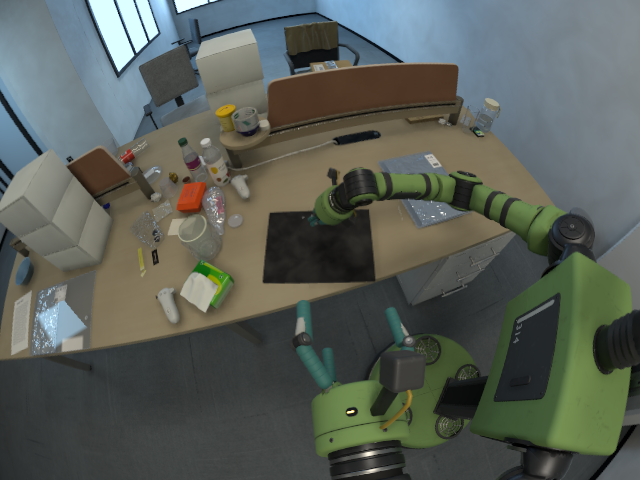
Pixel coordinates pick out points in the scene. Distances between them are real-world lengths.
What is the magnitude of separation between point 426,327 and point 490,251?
551 millimetres

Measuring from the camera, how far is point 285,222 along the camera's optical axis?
2.664 feet

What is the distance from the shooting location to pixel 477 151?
0.980 meters

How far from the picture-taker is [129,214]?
3.003 ft

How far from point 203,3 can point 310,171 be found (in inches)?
283.17

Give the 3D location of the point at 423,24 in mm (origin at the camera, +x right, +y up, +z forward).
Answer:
(1229, 2560, 2288)

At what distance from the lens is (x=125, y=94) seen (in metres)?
2.403

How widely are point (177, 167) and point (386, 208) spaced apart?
0.890m

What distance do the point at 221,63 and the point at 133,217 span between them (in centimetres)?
68.3

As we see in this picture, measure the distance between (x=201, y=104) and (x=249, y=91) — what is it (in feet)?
4.536

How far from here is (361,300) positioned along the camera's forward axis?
1.441 m

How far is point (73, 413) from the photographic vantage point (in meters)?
1.027

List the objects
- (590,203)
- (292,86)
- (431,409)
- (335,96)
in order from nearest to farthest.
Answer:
(292,86), (335,96), (431,409), (590,203)

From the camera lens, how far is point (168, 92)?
1792 millimetres

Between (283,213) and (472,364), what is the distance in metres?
1.040

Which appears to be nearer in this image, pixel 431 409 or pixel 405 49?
pixel 431 409

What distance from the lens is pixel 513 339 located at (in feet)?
1.159

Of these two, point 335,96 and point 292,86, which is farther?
point 335,96

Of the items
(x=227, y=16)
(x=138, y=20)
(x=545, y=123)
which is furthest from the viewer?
(x=227, y=16)

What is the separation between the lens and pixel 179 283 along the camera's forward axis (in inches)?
29.19

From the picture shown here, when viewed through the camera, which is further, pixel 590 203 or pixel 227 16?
pixel 227 16

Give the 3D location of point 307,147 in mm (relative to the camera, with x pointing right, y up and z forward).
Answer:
(-50, 369, 1024)

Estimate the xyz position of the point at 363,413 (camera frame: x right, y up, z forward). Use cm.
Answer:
(3.3, -13.3, 17.4)
